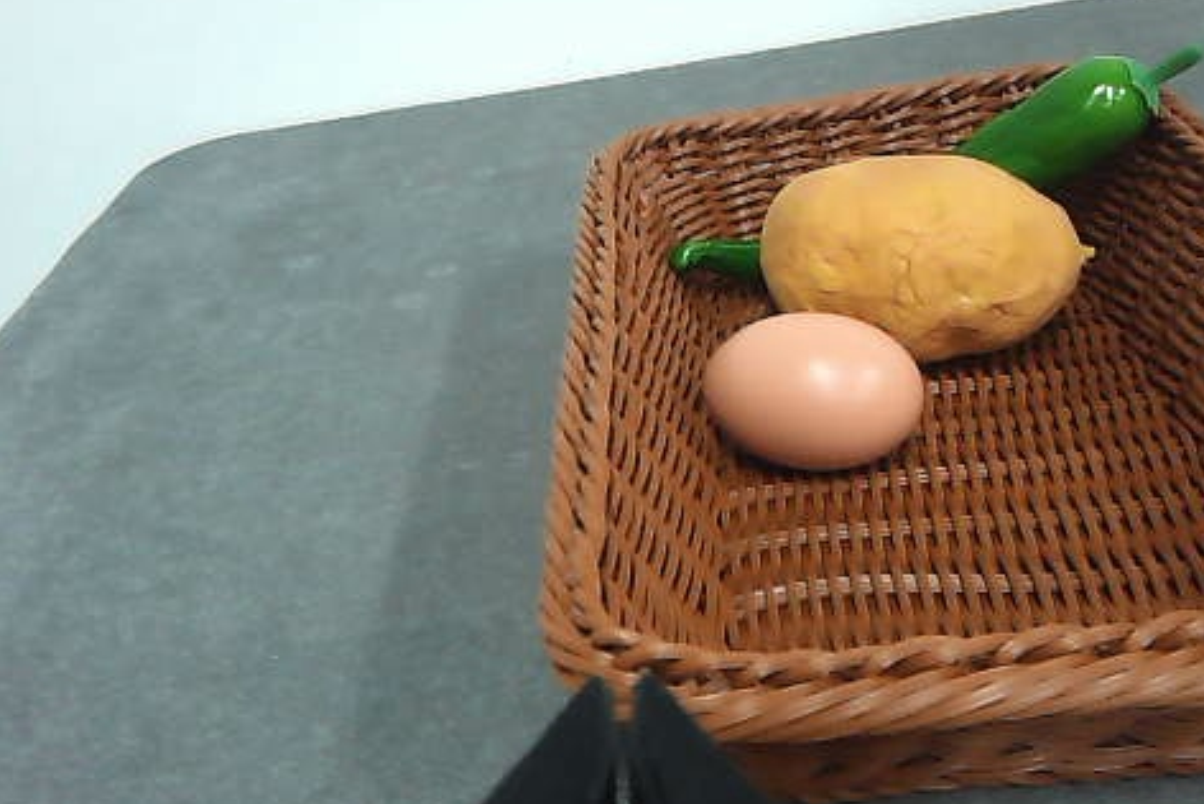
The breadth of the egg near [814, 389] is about 2.3 inches.
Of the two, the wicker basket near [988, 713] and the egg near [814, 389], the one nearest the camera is the wicker basket.
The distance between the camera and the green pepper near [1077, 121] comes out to 14.5 inches.
